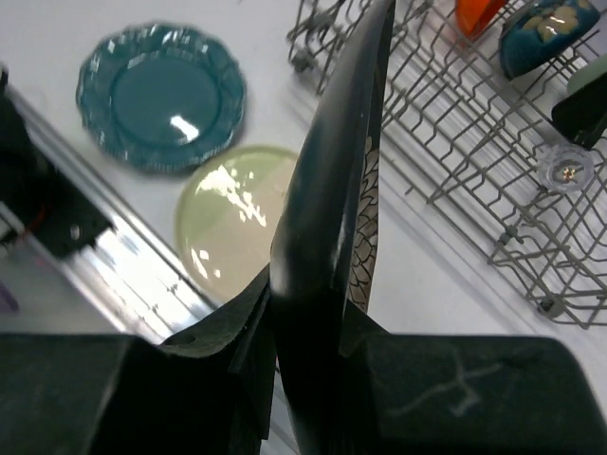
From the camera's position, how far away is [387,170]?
52.1 cm

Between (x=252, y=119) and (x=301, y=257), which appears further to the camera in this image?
(x=252, y=119)

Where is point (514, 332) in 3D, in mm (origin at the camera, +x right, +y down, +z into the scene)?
(277, 146, 504)

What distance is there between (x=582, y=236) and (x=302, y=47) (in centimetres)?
50.0

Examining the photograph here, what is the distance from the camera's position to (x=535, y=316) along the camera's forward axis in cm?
51.4

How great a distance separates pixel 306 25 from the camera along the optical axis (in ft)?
1.495

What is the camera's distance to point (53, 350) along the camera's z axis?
0.033 metres

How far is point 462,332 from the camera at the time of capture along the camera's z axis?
1.610ft

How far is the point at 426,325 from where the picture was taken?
0.484 metres

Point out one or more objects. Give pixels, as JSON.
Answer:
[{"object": "black square floral plate", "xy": [327, 171]}]

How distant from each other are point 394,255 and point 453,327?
12.3 cm

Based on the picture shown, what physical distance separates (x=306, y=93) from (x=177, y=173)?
211 millimetres

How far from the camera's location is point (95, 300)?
0.421 m

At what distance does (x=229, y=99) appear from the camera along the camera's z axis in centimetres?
48.8

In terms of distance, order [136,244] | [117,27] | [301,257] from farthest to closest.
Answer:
[117,27], [136,244], [301,257]

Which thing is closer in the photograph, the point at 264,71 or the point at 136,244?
the point at 136,244

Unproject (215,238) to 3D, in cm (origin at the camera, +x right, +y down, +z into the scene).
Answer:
(-11.7, 1.6, 45.5)

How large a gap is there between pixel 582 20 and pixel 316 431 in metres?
0.612
